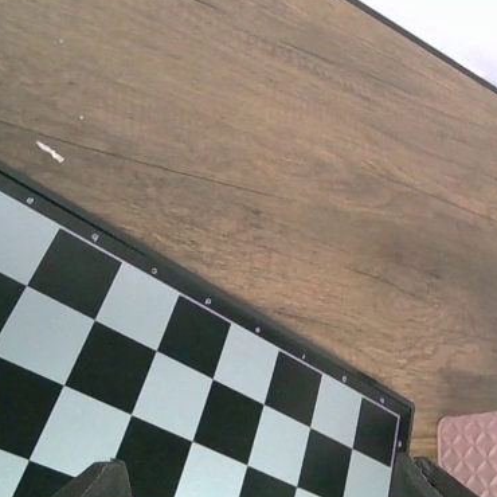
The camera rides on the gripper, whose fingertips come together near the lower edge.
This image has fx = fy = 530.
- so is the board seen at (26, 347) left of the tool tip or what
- yep
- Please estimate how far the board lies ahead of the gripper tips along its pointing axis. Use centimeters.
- about 11.3 cm
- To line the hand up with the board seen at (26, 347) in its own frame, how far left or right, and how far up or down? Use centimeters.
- 9.5 cm left, 3.6 cm down
